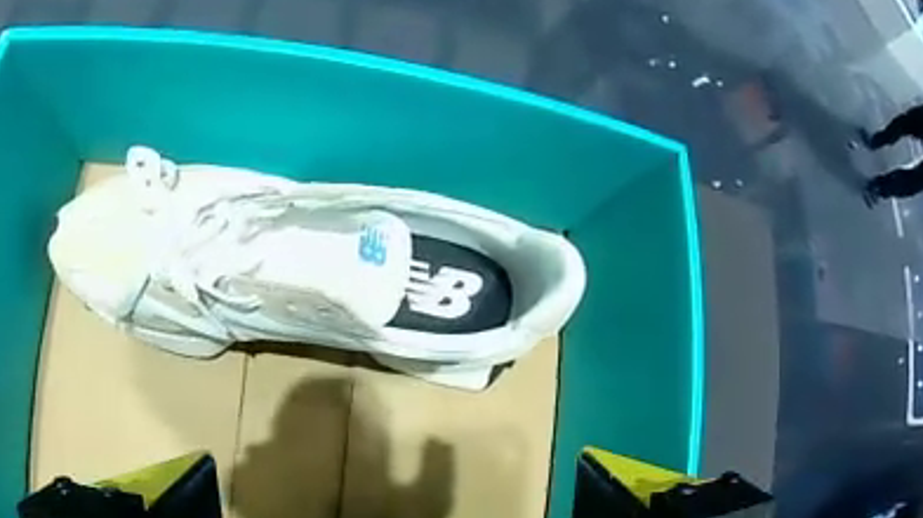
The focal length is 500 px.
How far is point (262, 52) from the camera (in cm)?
19.9
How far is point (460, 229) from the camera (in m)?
0.26
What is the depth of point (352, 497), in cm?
28.8
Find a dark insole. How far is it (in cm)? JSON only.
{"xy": [457, 290], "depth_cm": 28.3}
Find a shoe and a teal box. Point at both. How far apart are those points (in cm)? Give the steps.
Shoe: at (201, 257), depth ~ 21.2 cm
Teal box: at (64, 97), depth ~ 22.3 cm
Gap in the image plane ~ 13.7 cm
Depth gap = 22.3 - 21.2 = 1.1 cm
Total distance = sqrt(gap in the image plane**2 + depth gap**2) = sqrt(13.7**2 + 1.1**2) = 13.7 cm
